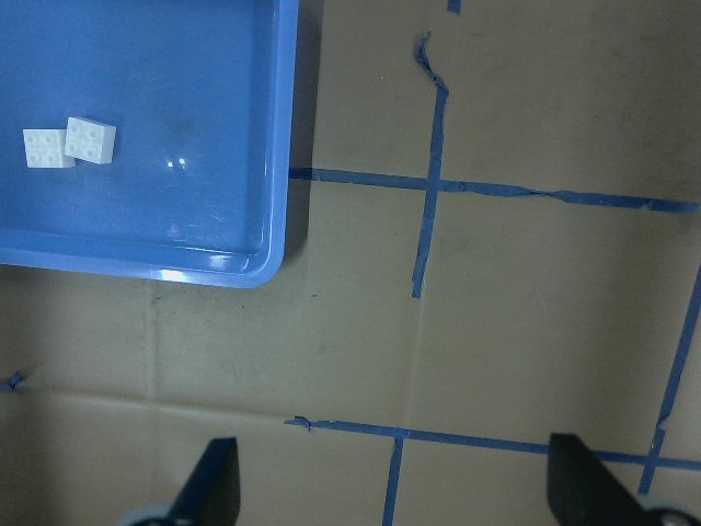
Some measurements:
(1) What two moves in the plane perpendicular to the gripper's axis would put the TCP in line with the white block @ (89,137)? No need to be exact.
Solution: left by 23 centimetres, then up by 13 centimetres
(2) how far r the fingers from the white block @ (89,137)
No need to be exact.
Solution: 39 centimetres
